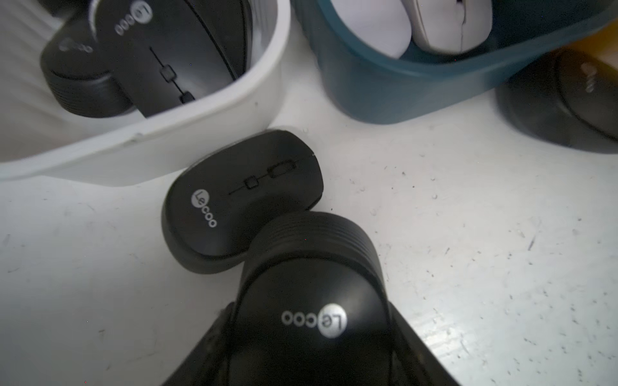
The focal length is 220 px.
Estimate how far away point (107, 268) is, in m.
0.13
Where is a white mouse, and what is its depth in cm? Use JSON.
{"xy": [451, 24], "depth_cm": 15.2}
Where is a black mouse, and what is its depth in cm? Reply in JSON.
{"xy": [258, 180], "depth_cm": 11.8}
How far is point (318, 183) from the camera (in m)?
0.13
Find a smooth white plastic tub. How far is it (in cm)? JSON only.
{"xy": [106, 145], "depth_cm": 8.2}
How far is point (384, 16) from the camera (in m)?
0.15
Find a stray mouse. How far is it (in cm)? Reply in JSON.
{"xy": [558, 98], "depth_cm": 13.4}
